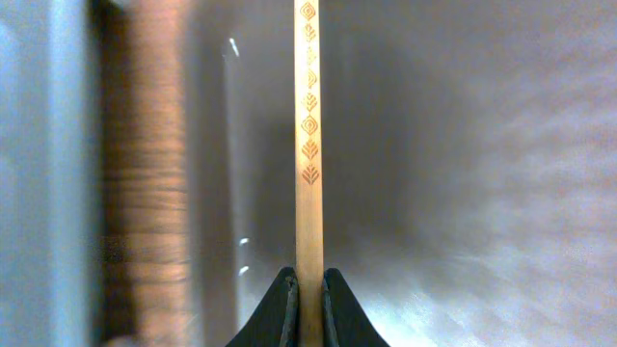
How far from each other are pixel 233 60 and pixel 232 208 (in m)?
0.064

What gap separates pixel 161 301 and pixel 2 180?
0.092 meters

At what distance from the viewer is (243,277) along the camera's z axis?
0.127 m

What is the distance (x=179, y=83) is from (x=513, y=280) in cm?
15.9

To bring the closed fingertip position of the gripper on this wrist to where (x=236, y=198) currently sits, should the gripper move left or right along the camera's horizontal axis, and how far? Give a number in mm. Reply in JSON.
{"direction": "left", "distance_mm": 30}

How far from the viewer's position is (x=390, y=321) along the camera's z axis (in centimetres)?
12.2

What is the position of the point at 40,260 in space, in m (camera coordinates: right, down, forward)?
(-0.120, 0.038, 0.137)

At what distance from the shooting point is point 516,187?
124mm

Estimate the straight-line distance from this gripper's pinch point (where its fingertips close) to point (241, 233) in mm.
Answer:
44

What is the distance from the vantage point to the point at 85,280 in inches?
5.34

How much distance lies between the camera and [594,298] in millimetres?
118

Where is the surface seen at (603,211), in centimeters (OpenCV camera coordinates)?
(11.4, 1.5, 12.1)

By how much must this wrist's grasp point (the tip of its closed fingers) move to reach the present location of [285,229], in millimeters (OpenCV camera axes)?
(-9, -11, 32)

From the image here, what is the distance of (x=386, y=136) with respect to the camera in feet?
0.424

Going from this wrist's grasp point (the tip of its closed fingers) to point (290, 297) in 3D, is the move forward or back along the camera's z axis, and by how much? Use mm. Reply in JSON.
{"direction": "back", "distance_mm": 20}

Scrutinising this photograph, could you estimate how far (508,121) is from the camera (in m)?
0.126

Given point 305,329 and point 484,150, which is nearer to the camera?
point 305,329

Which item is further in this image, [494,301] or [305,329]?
[494,301]

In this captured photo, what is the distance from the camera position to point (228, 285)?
127 millimetres

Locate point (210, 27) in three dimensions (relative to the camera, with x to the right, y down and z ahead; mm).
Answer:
(-44, -65, 138)

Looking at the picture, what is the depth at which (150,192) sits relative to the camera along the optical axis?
13.2 centimetres

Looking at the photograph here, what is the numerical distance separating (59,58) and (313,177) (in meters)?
0.131

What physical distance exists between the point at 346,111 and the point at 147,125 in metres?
0.086

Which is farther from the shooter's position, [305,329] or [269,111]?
[269,111]

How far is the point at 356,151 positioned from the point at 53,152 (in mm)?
135
